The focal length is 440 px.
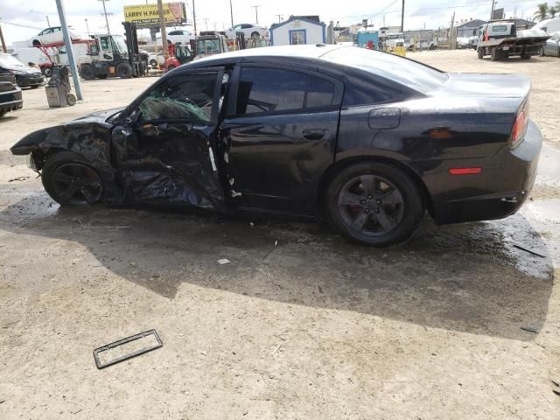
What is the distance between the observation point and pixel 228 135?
12.2 ft

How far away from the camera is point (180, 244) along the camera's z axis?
155 inches

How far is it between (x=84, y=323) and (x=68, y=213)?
7.68ft

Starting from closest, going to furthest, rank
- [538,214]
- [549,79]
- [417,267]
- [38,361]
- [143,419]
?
1. [143,419]
2. [38,361]
3. [417,267]
4. [538,214]
5. [549,79]

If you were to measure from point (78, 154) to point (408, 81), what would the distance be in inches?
130

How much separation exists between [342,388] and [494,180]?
1817mm

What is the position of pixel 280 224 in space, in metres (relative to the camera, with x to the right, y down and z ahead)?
(0.00, 0.14, 4.30)

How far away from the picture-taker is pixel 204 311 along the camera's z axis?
9.60 ft

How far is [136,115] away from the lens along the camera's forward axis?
13.8 feet

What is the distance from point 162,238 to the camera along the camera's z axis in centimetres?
410

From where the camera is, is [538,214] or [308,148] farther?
[538,214]

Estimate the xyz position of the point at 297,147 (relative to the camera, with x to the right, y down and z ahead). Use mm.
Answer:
(142, -495, 3475)

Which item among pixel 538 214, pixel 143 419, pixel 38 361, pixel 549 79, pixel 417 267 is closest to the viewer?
pixel 143 419

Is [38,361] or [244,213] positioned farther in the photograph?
[244,213]

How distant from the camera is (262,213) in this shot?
12.6 ft

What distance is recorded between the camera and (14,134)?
973cm

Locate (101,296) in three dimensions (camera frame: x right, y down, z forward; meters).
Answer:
(-1.29, 0.63, 3.19)

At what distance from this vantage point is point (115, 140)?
427 centimetres

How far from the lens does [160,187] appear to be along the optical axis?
4223 mm

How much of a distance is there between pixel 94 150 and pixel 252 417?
331cm

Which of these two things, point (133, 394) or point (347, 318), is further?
point (347, 318)

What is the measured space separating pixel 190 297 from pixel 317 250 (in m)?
1.15

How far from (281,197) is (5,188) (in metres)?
4.32
